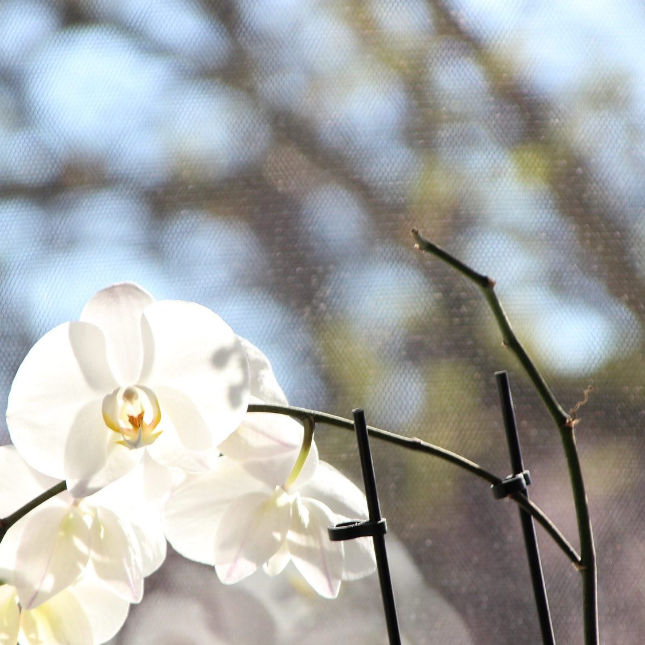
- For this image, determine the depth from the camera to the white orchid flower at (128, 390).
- 15.1 inches
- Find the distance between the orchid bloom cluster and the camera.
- 14.4 inches
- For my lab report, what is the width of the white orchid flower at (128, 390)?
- 3.5 inches
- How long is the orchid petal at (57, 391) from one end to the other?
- 2.1 inches
